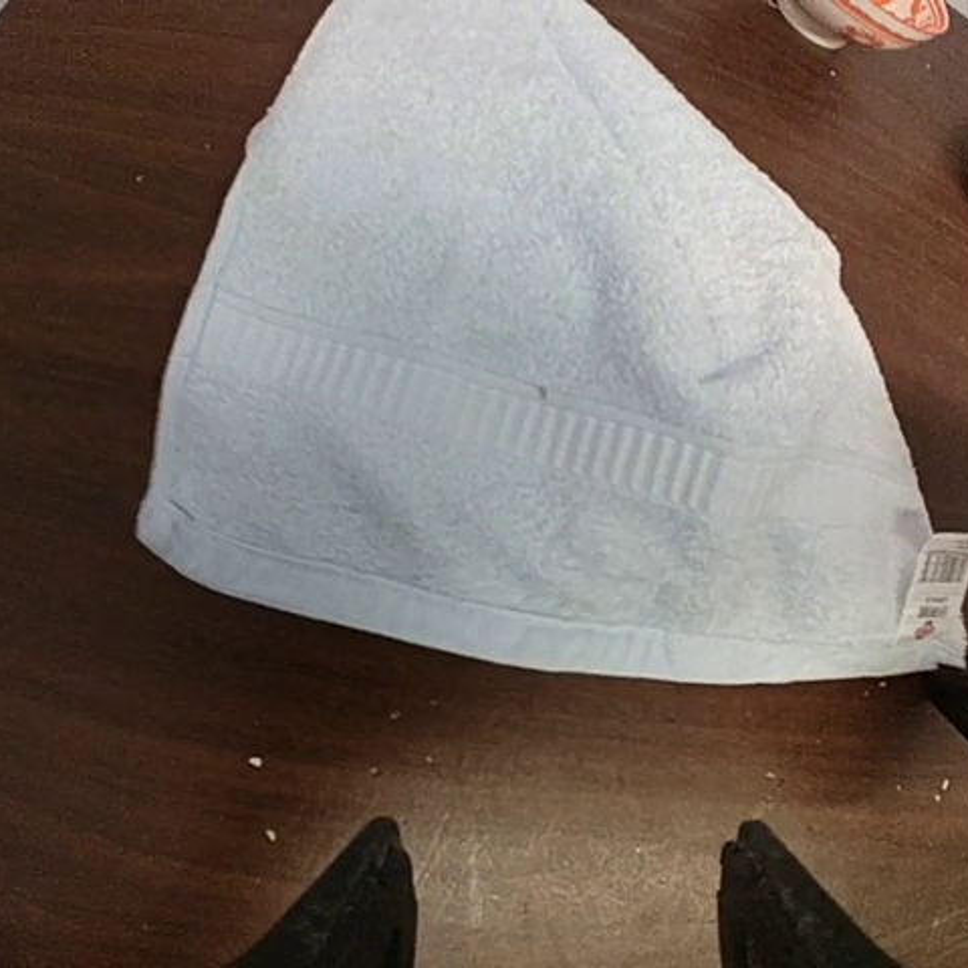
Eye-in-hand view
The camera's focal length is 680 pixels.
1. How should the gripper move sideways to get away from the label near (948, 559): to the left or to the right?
left
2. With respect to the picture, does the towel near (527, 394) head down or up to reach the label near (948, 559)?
down
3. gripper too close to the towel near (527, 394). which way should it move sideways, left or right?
right
